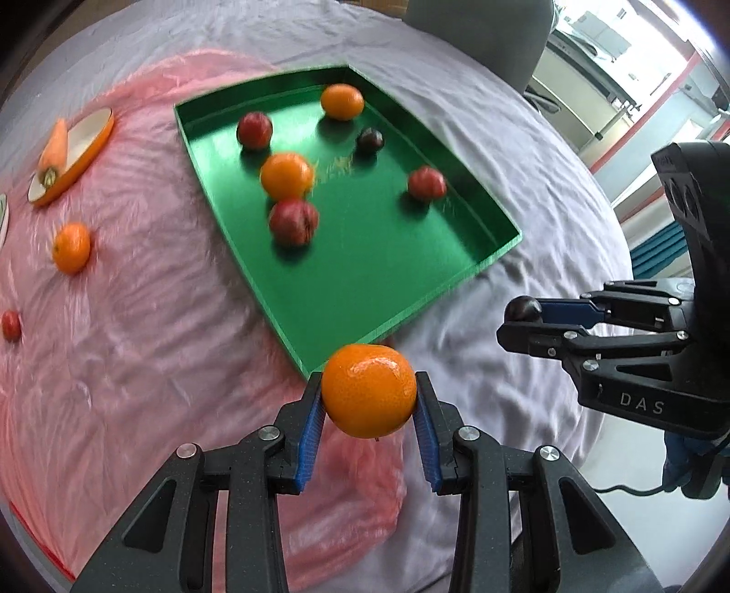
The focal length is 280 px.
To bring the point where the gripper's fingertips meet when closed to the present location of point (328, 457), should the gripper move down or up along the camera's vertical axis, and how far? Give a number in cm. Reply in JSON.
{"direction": "down", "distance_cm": 5.9}

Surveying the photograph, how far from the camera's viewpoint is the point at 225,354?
16.3 cm

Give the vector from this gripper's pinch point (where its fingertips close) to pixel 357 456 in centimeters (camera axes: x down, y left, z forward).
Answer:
(5.8, 0.6, 2.7)

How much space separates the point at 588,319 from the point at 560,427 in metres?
0.138

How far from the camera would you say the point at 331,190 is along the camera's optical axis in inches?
8.64

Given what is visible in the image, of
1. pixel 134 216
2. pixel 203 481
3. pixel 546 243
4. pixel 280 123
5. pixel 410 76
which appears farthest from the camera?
pixel 410 76

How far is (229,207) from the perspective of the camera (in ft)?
0.632

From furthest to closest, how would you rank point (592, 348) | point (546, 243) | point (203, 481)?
point (546, 243) → point (592, 348) → point (203, 481)

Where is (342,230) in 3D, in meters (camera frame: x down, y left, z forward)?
(-0.060, 0.018, 0.211)

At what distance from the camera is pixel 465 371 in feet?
0.646

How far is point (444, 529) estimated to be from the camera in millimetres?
158

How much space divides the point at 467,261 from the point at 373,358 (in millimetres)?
168

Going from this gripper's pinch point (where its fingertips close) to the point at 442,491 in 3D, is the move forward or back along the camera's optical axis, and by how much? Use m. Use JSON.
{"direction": "back", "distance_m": 0.065}

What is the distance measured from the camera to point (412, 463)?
167 mm

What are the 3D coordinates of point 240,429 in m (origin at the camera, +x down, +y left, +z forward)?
(0.076, 0.079, 0.152)

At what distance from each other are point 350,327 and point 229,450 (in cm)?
12.6

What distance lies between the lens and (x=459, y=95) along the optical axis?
317 millimetres

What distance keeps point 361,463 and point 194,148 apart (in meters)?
0.304

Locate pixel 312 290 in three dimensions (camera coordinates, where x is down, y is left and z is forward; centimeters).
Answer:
(-1.2, 3.7, 19.0)

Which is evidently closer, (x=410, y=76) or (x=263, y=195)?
(x=263, y=195)

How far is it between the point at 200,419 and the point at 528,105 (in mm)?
701

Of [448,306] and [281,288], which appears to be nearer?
[281,288]

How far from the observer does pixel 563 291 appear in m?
0.242

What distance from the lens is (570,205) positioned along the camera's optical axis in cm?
29.1

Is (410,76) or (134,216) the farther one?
(410,76)

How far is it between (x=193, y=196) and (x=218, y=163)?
0.134ft

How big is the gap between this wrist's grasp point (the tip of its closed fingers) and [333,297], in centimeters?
7.9
